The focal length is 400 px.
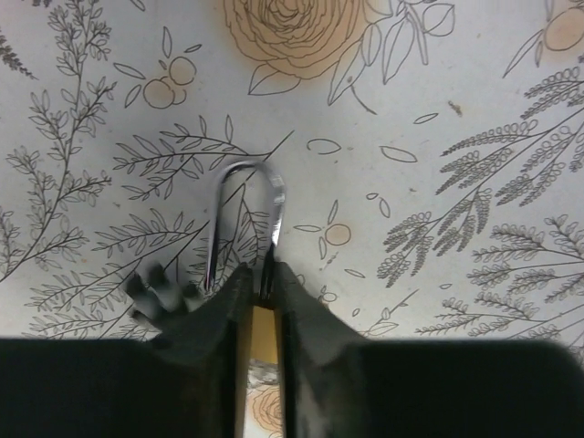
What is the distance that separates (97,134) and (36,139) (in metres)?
0.021

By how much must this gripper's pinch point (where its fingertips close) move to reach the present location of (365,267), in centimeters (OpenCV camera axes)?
(3.8, -0.1, 0.3)

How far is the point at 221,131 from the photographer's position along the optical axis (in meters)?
0.126

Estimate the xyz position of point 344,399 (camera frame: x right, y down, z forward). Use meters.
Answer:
(0.005, 0.017, 0.037)

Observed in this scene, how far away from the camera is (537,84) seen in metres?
0.123

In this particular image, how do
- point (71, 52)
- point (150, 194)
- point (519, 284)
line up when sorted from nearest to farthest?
point (71, 52) → point (150, 194) → point (519, 284)

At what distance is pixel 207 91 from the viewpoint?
0.395 feet

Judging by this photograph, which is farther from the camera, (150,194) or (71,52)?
(150,194)

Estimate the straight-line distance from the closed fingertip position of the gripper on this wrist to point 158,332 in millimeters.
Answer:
57

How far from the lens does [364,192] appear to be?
5.41 inches

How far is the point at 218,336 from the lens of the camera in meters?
0.079

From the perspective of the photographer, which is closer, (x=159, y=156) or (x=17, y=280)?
(x=159, y=156)

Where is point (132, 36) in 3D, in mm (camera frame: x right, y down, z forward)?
(-47, -54, 112)

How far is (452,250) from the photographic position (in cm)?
14.9

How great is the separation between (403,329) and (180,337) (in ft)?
0.372

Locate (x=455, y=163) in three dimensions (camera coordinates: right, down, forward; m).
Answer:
(0.054, -0.018, 0.134)

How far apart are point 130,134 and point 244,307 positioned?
0.225ft

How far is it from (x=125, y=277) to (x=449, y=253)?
0.407 feet

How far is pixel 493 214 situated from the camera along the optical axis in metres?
0.142

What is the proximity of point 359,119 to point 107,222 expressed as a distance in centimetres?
9.5

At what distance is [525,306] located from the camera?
162mm

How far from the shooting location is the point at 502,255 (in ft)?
0.494

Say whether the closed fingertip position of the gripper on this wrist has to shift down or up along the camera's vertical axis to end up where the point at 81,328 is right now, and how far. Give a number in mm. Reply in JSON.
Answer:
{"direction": "down", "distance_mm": 27}

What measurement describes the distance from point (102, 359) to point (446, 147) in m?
0.124

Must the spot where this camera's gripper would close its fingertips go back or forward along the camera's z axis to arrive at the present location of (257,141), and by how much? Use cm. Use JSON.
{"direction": "back", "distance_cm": 2.0}

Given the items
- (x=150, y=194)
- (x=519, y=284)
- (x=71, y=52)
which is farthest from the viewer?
(x=519, y=284)

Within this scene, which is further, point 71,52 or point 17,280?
point 17,280
